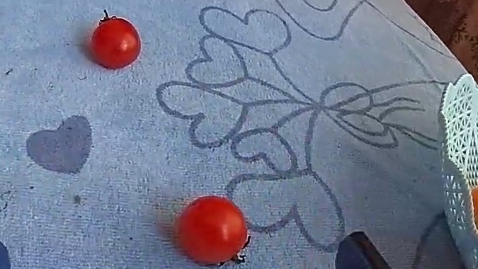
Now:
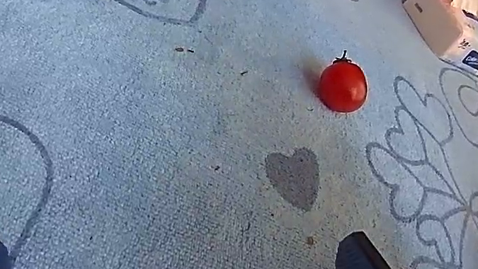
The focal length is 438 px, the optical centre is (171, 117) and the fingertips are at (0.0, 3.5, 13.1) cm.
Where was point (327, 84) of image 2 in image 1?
[98, 47]
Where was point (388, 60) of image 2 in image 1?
out of view
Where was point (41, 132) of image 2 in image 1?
out of view
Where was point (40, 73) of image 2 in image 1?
out of view
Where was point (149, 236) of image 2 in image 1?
out of view
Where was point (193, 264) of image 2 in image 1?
out of view
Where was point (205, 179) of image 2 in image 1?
out of view
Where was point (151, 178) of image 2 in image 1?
out of view
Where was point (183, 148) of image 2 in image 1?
out of view
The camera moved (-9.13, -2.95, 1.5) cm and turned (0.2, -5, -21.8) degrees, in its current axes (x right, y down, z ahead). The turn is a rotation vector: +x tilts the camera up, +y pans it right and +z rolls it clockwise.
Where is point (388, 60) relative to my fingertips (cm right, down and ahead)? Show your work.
In image 1: out of view, so can't triangulate
Depth by eye ≈ 31.8 cm
Right of the camera ≈ 17.3 cm
Down from the camera ≈ -4.5 cm
Offset = (right, down, depth) - fingertips = (17.3, -4.5, 31.8) - (0.0, 3.5, 13.1) = (17.3, -8.0, 18.7) cm
Between the fingers? no
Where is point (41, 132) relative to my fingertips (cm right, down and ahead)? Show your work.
In image 1: out of view, so can't triangulate
Depth by eye ≈ 14.5 cm
Right of the camera ≈ -4.5 cm
Down from the camera ≈ 0.5 cm
Offset = (right, down, depth) - fingertips = (-4.5, 0.5, 14.5) - (0.0, 3.5, 13.1) = (-4.5, -3.0, 1.4) cm
Between the fingers? no
